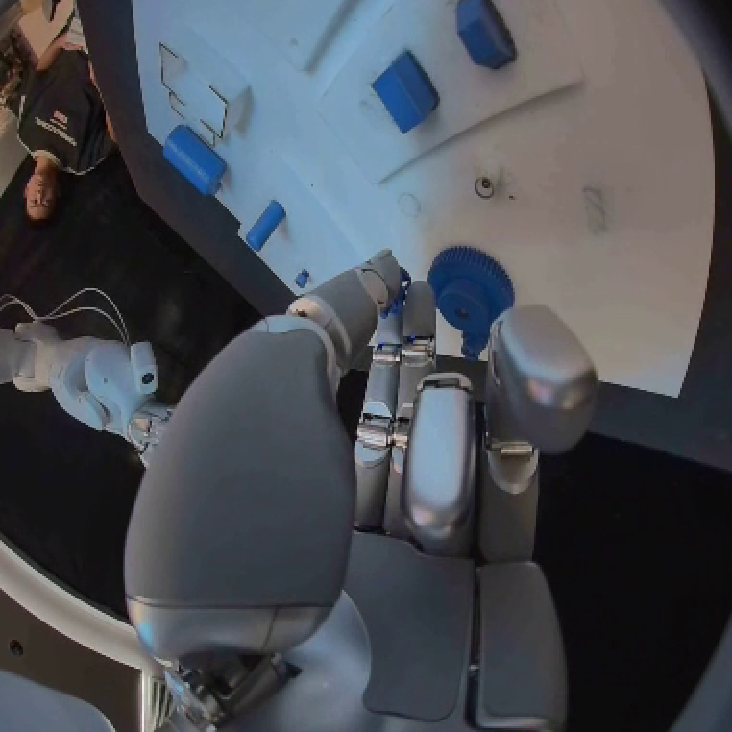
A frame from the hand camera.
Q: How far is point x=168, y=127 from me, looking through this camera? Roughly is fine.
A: Roughly 18 cm.
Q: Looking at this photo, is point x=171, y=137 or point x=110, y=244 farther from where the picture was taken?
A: Point x=110, y=244.
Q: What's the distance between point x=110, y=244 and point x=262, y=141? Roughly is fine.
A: Roughly 134 cm.
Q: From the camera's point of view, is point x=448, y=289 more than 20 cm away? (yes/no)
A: No.
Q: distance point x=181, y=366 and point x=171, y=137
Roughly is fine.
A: Roughly 138 cm.
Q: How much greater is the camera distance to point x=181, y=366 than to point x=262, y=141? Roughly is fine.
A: Roughly 108 cm.
